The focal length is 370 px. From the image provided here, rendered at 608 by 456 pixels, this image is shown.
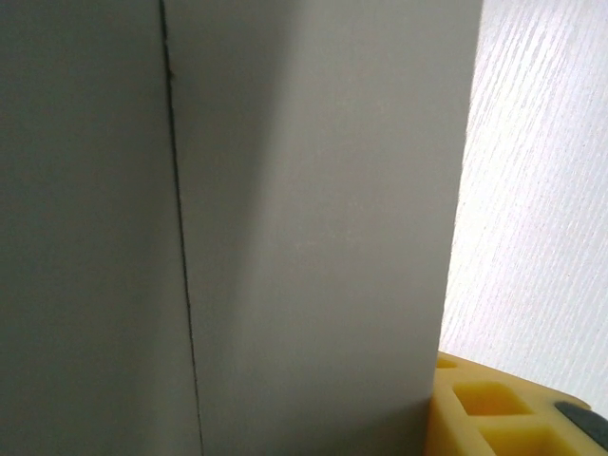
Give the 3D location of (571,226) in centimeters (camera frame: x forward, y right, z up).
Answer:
(15.3, 11.2, 0.1)

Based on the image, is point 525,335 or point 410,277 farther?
point 525,335

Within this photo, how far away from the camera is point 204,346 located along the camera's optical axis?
0.058 meters

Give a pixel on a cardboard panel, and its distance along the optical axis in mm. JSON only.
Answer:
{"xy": [313, 237], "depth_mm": 57}

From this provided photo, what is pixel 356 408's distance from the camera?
65 mm

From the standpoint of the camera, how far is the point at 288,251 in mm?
57

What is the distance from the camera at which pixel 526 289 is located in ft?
0.523

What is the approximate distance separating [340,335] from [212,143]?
0.037m

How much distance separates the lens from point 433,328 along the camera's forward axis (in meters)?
0.065

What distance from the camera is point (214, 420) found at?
0.201 feet

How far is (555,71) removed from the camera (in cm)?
13.8

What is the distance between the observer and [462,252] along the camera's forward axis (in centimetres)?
15.5

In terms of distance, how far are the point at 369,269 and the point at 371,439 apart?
32 mm

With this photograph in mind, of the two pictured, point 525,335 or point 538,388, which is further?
point 525,335

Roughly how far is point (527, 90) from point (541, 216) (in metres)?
0.050

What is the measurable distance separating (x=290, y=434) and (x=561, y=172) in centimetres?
14.7

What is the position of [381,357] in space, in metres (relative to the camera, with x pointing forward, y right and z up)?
(0.064, 0.014, -0.022)

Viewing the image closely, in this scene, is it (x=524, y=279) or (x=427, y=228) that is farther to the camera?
(x=524, y=279)
